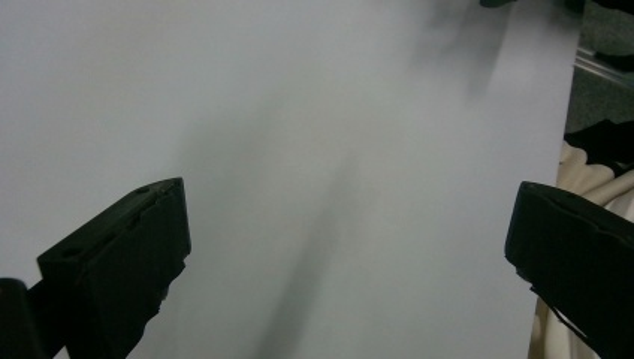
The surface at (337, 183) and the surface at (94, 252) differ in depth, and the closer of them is the surface at (94, 252).
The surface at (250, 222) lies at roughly 21.9cm from the camera.
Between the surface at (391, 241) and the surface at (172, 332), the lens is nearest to the surface at (172, 332).
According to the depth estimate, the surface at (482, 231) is 23.2cm from the camera.
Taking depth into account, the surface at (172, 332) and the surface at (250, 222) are 8.0cm apart.
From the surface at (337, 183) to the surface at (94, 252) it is 18.5cm.
